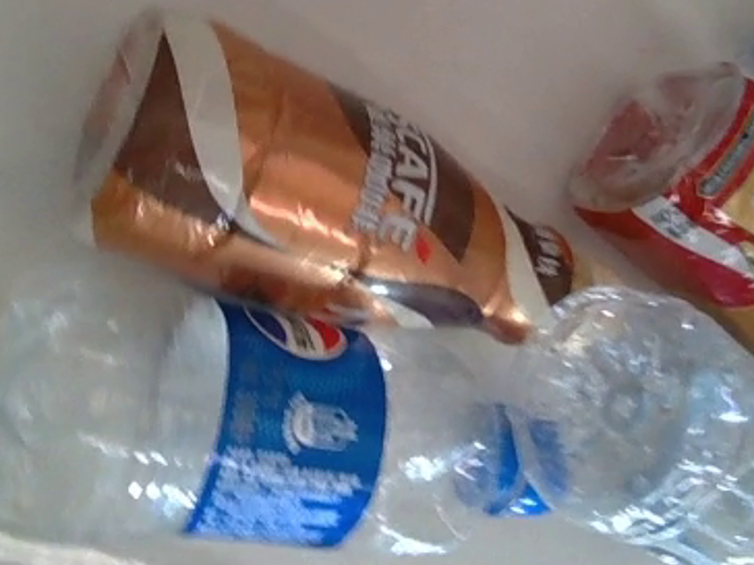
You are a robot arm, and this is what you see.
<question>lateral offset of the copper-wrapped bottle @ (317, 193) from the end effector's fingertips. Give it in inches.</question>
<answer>I'd say 0.5 in left.</answer>
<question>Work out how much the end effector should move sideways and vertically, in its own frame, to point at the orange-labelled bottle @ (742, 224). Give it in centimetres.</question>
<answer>It's 10.7 cm right and 3.7 cm down in the gripper's frame.</answer>
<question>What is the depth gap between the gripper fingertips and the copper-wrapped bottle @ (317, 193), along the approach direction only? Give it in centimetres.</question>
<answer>Approx. 9.4 cm.</answer>
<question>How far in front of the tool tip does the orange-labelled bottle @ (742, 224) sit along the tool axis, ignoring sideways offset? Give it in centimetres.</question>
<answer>13.6 cm.</answer>
